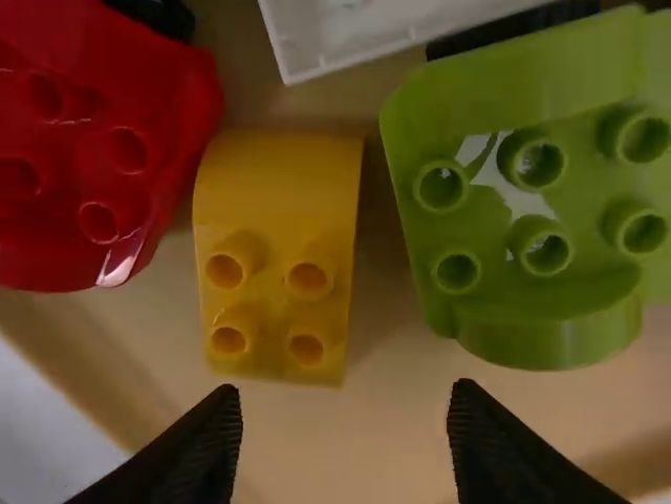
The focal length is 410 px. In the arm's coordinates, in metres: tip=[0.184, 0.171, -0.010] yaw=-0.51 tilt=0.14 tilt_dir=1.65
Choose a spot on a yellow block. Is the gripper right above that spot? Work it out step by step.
Yellow block: at (278, 264)
Where the gripper would land: (353, 348)
Error right in the image ~ -0.014 m
Error up in the image ~ 0.036 m
Image right, in the arm's axes = (cos(yaw), sin(yaw)) = (cos(-0.51), sin(-0.51)) = (0.873, -0.488)
Image up, in the arm's axes = (-sin(yaw), cos(yaw)) = (0.488, 0.873)
Move = error right * image right + error up * image up = -0.014 * (0.873, -0.488) + 0.036 * (0.488, 0.873) = (0.005, 0.038) m
Target = tip + move = (0.184, 0.171) + (0.005, 0.038) = (0.189, 0.209) m
Distance to move = sqrt(0.005**2 + 0.038**2) = 0.038 m
Lined up (within 0.02 m)? 0.038 >= 0.02, so no
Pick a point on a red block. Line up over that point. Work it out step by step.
Red block: at (105, 142)
Where the gripper would land: (353, 348)
Error right in the image ~ -0.040 m
Error up in the image ~ 0.060 m
Image right, in the arm's axes = (cos(yaw), sin(yaw)) = (cos(-0.51), sin(-0.51)) = (0.873, -0.488)
Image up, in the arm's axes = (-sin(yaw), cos(yaw)) = (0.488, 0.873)
Move = error right * image right + error up * image up = -0.040 * (0.873, -0.488) + 0.060 * (0.488, 0.873) = (-0.006, 0.072) m
Target = tip + move = (0.184, 0.171) + (-0.006, 0.072) = (0.178, 0.243) m
Distance to move = sqrt((-0.006)**2 + 0.072**2) = 0.072 m
Lined up before moving (within 0.02 m)? 0.072 >= 0.02, so no
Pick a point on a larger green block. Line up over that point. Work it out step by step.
Larger green block: at (525, 200)
Where the gripper would land: (353, 348)
Error right in the image ~ 0.032 m
Error up in the image ~ 0.049 m
Image right, in the arm's axes = (cos(yaw), sin(yaw)) = (cos(-0.51), sin(-0.51)) = (0.873, -0.488)
Image up, in the arm's axes = (-sin(yaw), cos(yaw)) = (0.488, 0.873)
Move = error right * image right + error up * image up = 0.032 * (0.873, -0.488) + 0.049 * (0.488, 0.873) = (0.052, 0.027) m
Target = tip + move = (0.184, 0.171) + (0.052, 0.027) = (0.236, 0.198) m
Distance to move = sqrt(0.052**2 + 0.027**2) = 0.059 m
Lined up before moving (within 0.02 m)? 0.059 >= 0.02, so no
